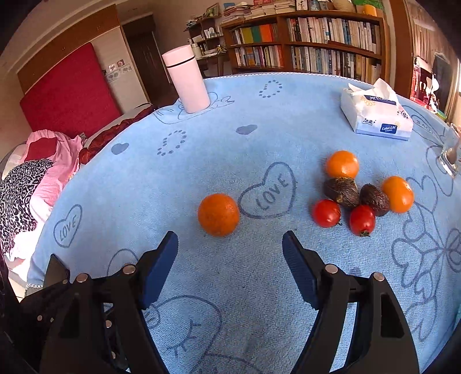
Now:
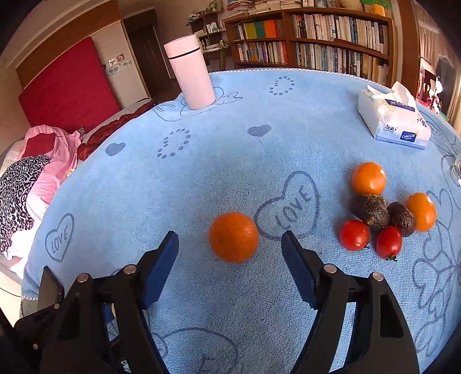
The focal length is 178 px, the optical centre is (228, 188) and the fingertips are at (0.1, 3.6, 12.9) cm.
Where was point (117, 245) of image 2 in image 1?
[121, 229]
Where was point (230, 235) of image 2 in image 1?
[213, 210]
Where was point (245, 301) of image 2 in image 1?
[228, 270]
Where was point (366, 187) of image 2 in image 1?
[338, 171]
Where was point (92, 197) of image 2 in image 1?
[98, 190]
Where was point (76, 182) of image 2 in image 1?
[83, 178]
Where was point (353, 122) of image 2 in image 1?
[335, 119]
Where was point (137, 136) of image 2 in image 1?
[139, 140]
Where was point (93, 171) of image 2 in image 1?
[99, 168]
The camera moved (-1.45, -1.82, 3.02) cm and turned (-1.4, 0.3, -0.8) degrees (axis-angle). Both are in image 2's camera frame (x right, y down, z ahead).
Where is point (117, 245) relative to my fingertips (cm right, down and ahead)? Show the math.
In image 1: (121, 229)
Lens distortion: too large to triangulate
Estimated depth ≈ 16.2 cm
Right of the camera ≈ -12.3 cm
Down from the camera ≈ 6.4 cm
Offset = (right, down, depth) - fingertips = (-12.3, 6.4, 16.2) - (0.1, 3.6, 12.9) = (-12.4, 2.8, 3.3) cm
Between the fingers? no
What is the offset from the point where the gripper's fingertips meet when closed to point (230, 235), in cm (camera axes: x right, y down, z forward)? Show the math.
In image 1: (213, 210)
Lens distortion: small
Without the rotation = (213, 210) rotated by (1.4, -0.3, 0.8) degrees = (212, 205)
Shift in y = 205 - 235 = -30 px
Pixels from centre = 205 - 188 = 17 px
Depth = (focal length × move down - pixels from centre × move ahead) / shift = (178 × (-1.82) - 17 × 3.02) / (-30) = (-323.96 - 51.34) / (-30) = -375.3 / (-30) = 12.5 cm
Right of the camera = (x - centre x) × depth / focal length = (230 - 228) × 12.5 / 178 = 0.1 cm
Down from the camera = (y - centre y) × depth / focal length = (235 - 188) × 12.5 / 178 = 3.3 cm
Offset = (right, down, depth) - fingertips = (0.1, 3.3, 12.5) - (0.1, 3.6, 12.9) = (0.0, -0.3, -0.4) cm
Between the fingers? yes
